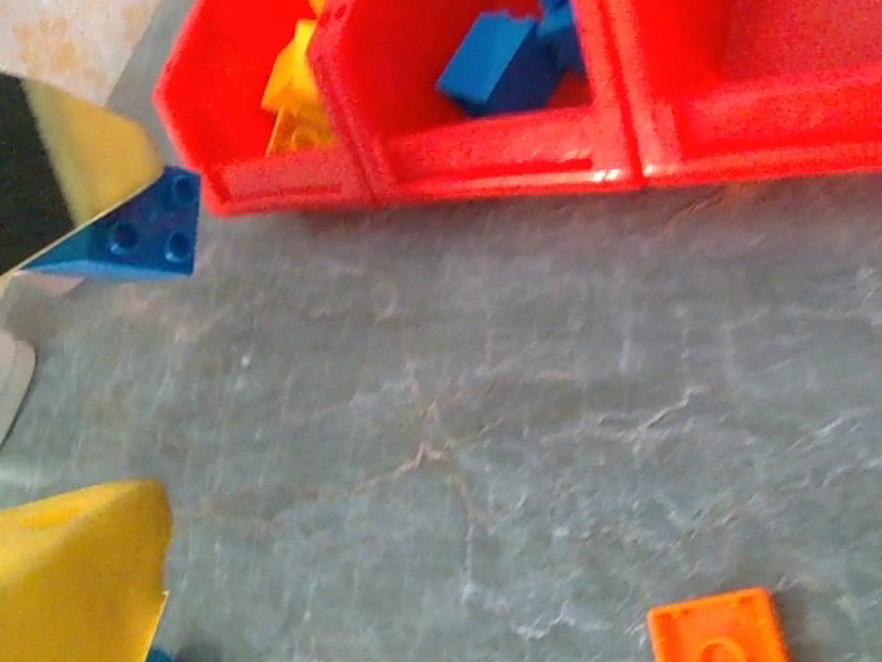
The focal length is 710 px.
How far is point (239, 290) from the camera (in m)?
0.38
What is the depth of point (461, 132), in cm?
26.3
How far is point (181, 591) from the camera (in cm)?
30.7
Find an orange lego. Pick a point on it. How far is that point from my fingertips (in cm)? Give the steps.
Where the fingertips would meet: at (531, 515), depth ~ 9.3 cm
Orange lego: at (717, 644), depth ~ 18.5 cm
Ahead = object depth - fingertip depth = 18.5 - 9.3 = 9.2 cm
Right of the fingertips ~ 4.9 cm
Down from the fingertips ~ 6.9 cm
Total distance = sqrt(ahead**2 + right**2 + down**2) = sqrt(9.2**2 + 4.9**2 + 6.9**2) = 12.5 cm
